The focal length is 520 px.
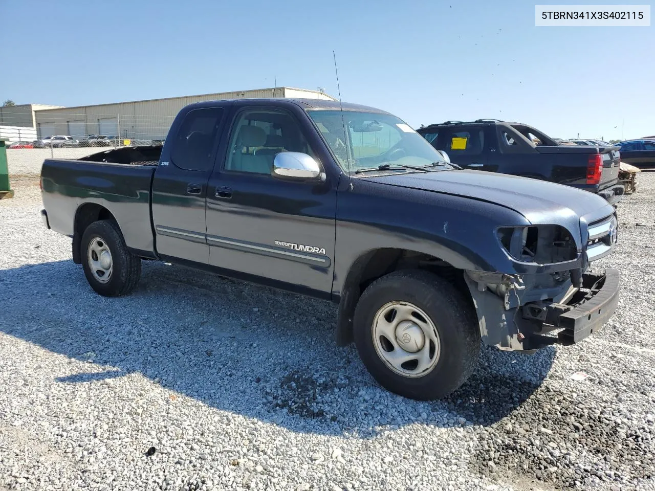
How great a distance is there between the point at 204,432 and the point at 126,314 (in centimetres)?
237

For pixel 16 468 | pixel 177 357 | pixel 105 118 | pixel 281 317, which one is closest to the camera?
pixel 16 468

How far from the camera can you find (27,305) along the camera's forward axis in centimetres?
529

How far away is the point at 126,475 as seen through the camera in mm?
2672

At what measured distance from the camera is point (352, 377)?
3775mm

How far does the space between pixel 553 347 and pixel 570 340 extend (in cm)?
140

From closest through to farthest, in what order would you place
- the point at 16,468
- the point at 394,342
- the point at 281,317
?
1. the point at 16,468
2. the point at 394,342
3. the point at 281,317

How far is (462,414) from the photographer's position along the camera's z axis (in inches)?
129

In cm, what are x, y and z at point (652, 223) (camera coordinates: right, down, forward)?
(638, -43, 1017)

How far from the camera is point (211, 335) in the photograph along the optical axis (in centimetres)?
454

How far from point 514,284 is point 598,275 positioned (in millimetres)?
1199

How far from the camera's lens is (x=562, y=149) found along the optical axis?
8539 millimetres

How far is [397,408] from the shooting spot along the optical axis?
3.33 meters

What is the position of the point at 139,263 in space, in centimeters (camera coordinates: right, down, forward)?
(-198, 19, 547)

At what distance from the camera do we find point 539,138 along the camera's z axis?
10.7 m

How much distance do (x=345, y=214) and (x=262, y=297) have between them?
2.30 metres

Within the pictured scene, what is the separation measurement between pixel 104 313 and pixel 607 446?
4344mm

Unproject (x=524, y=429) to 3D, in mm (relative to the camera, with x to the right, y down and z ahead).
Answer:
(1182, 1108, 3113)

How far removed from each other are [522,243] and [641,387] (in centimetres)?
154

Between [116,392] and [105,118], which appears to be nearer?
[116,392]

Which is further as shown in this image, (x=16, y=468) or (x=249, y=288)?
(x=249, y=288)

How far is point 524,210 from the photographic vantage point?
304cm
